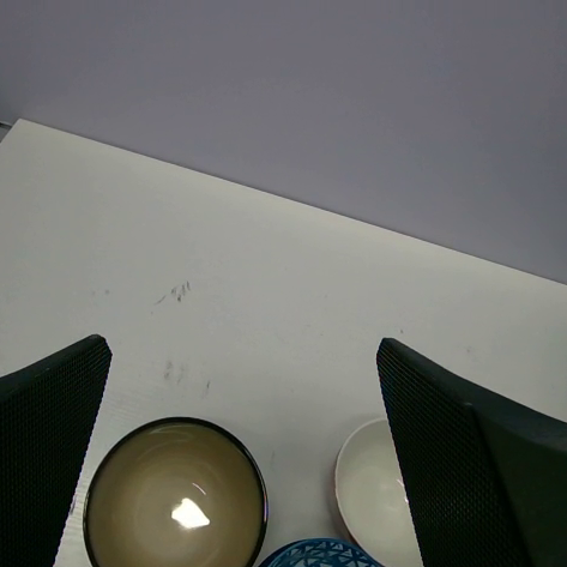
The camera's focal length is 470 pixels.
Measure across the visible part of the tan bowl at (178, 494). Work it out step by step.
True span ≈ 12.1 cm
Opposite edges: (88, 496), (265, 496)
Span in pixels = 265 - 88 = 177 px
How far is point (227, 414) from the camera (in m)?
0.42
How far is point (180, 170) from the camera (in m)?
0.57
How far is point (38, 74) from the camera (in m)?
0.50
